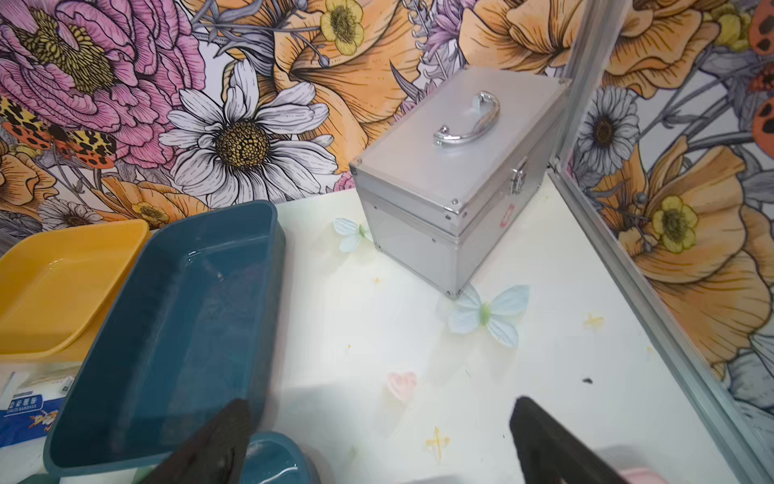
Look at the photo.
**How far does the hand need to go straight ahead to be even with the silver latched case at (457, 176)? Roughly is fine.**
22 centimeters along the approach axis.

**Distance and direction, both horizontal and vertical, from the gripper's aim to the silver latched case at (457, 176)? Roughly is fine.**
8 centimeters right and 3 centimeters up, then it's aligned.

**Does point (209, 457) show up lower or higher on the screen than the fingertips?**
In the shot, point (209, 457) appears lower than the fingertips.

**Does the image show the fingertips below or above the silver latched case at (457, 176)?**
The fingertips appear below the silver latched case at (457, 176) in the image.

